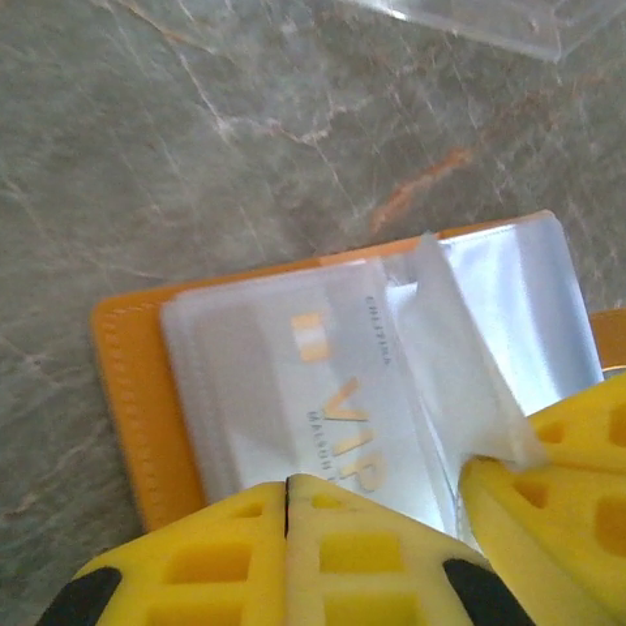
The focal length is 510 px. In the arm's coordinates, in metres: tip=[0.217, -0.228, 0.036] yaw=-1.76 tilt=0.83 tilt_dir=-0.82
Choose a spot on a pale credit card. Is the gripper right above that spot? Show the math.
Pale credit card: at (335, 404)
Spot straight below the gripper: (233, 486)
Offset right in the picture ≈ 0.020 m
Offset up in the picture ≈ 0.018 m
Picture right, in the arm's axes = (cos(yaw), sin(yaw)) = (cos(-1.76), sin(-1.76)) = (-0.188, -0.982)
Picture up, in the arm's axes = (-sin(yaw), cos(yaw)) = (0.982, -0.188)
Move = offset right × picture right + offset up × picture up = 0.020 × (-0.188, -0.982) + 0.018 × (0.982, -0.188) = (0.014, -0.023) m
New position = tip + move = (0.217, -0.228) + (0.014, -0.023) = (0.231, -0.251) m
Distance to move = √(0.014² + (-0.023)²) = 0.027 m
Lined up (within 0.02 m)? 0.027 ≥ 0.02, so no
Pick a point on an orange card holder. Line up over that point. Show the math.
Orange card holder: at (133, 404)
Spot straight below the gripper: (233, 486)
Offset right in the picture ≈ -0.024 m
Offset up in the picture ≈ 0.018 m
Picture right, in the arm's axes = (cos(yaw), sin(yaw)) = (cos(-1.76), sin(-1.76)) = (-0.188, -0.982)
Picture up, in the arm's axes = (-sin(yaw), cos(yaw)) = (0.982, -0.188)
Move = offset right × picture right + offset up × picture up = -0.024 × (-0.188, -0.982) + 0.018 × (0.982, -0.188) = (0.022, 0.020) m
New position = tip + move = (0.217, -0.228) + (0.022, 0.020) = (0.239, -0.208) m
Distance to move = √(0.022² + 0.020²) = 0.030 m
Lined up already (within 0.02 m)? 0.030 ≥ 0.02, so no
